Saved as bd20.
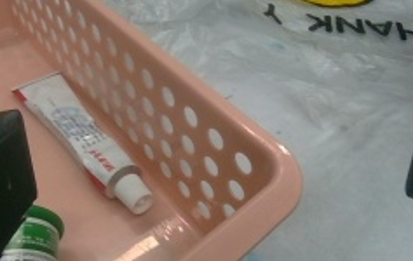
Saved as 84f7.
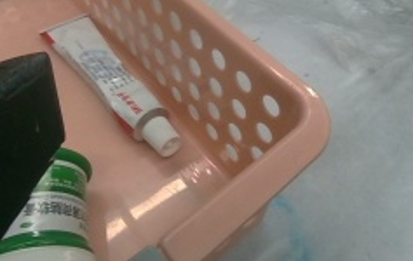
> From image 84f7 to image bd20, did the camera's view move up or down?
up
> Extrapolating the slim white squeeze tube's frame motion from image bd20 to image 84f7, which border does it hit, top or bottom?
top
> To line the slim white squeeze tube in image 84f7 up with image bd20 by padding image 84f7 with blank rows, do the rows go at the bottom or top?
top
